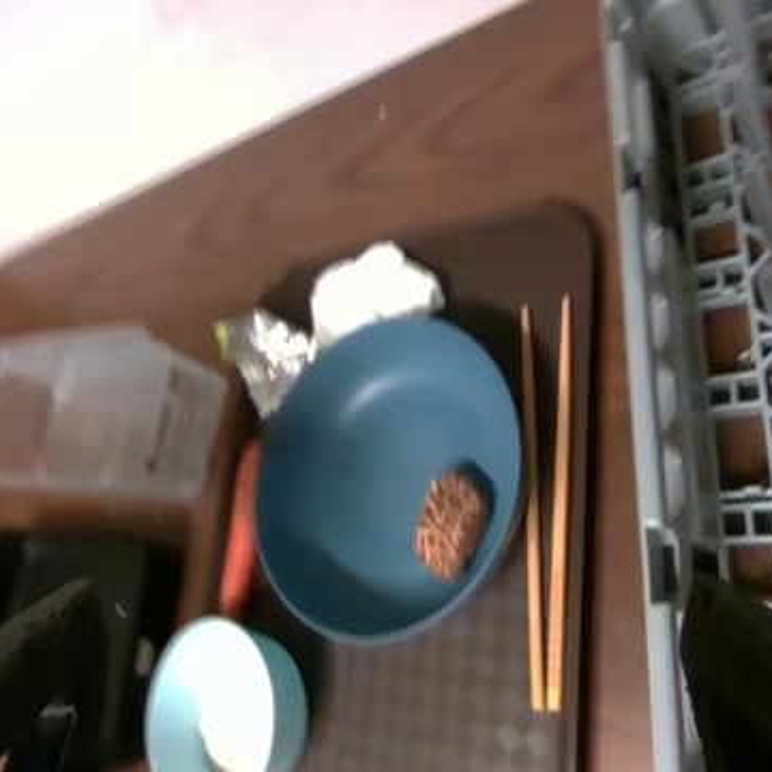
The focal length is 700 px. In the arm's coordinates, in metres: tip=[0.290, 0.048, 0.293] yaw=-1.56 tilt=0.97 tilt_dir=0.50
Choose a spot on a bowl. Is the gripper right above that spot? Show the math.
Bowl: at (395, 414)
Where the gripper would land: (766, 661)
Offset right in the image ~ -0.209 m
Offset up in the image ~ 0.162 m
Image right, in the arm's axes = (cos(yaw), sin(yaw)) = (cos(-1.56), sin(-1.56)) = (0.011, -1.000)
Image up, in the arm's axes = (-sin(yaw), cos(yaw)) = (1.000, 0.011)
Move = offset right * image right + offset up * image up = -0.209 * (0.011, -1.000) + 0.162 * (1.000, 0.011) = (0.160, 0.211) m
Target = tip + move = (0.290, 0.048) + (0.160, 0.211) = (0.450, 0.259) m
Distance to move = sqrt(0.160**2 + 0.211**2) = 0.265 m
Lined up (within 0.02 m)? 0.265 >= 0.02, so no
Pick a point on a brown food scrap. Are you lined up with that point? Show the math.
Brown food scrap: at (453, 522)
Where the gripper would land: (766, 661)
Offset right in the image ~ -0.153 m
Offset up in the image ~ 0.079 m
Image right, in the arm's axes = (cos(yaw), sin(yaw)) = (cos(-1.56), sin(-1.56)) = (0.011, -1.000)
Image up, in the arm's axes = (-sin(yaw), cos(yaw)) = (1.000, 0.011)
Move = offset right * image right + offset up * image up = -0.153 * (0.011, -1.000) + 0.079 * (1.000, 0.011) = (0.077, 0.154) m
Target = tip + move = (0.290, 0.048) + (0.077, 0.154) = (0.367, 0.202) m
Distance to move = sqrt(0.077**2 + 0.154**2) = 0.172 m
Lined up (within 0.02 m)? 0.172 >= 0.02, so no
